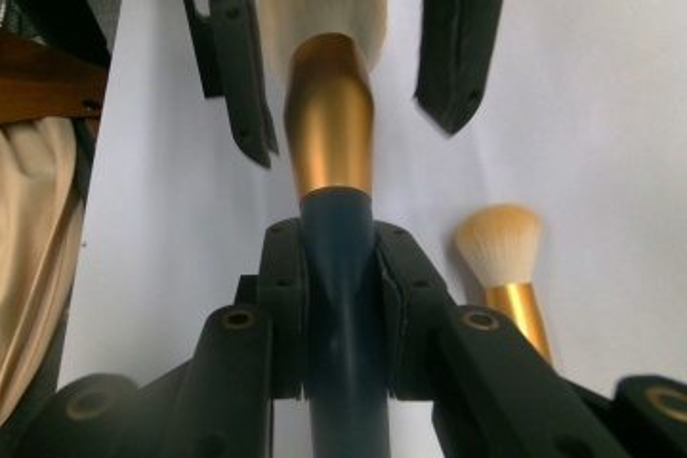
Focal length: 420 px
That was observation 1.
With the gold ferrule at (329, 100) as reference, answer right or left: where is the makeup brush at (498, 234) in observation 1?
right
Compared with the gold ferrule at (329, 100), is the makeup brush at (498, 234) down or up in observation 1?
down
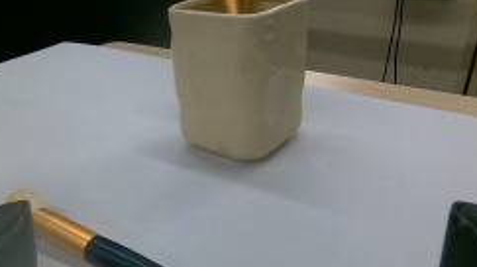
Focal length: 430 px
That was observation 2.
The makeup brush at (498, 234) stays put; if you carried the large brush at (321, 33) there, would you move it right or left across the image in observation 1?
right
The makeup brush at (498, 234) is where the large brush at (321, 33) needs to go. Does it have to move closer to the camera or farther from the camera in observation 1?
farther
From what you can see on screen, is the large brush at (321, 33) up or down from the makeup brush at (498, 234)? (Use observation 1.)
up
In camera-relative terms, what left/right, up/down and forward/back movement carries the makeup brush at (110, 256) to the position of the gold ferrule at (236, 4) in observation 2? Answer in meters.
right: 0.076, then up: 0.174, then forward: 0.091
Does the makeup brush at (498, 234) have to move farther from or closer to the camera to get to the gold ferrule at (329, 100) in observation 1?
closer
